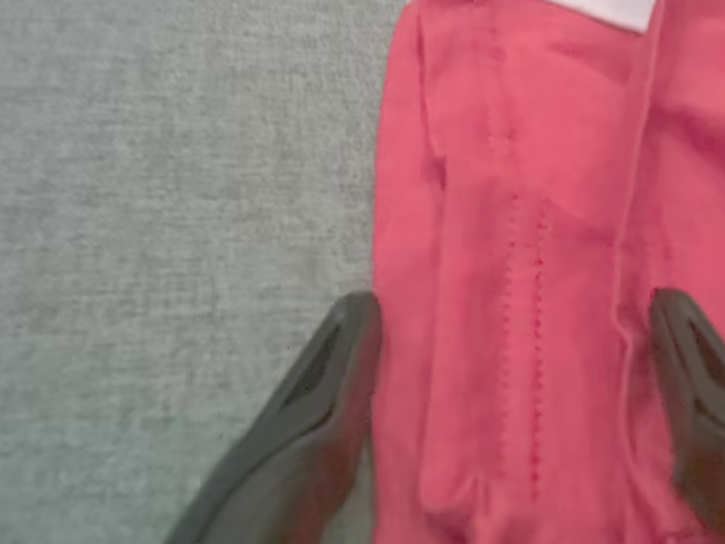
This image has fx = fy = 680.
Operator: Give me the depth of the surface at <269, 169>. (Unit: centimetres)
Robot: Approximately 12.4 centimetres.
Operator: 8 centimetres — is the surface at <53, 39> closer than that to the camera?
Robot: Nope
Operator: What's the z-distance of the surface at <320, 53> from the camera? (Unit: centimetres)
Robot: 14.3 centimetres or so.
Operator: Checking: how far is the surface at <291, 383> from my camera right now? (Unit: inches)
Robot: About 3.6 inches.
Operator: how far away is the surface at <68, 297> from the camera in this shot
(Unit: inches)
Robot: The surface at <68, 297> sits about 4.3 inches away.
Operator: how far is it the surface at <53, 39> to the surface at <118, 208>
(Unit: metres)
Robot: I'd say 0.046 metres.
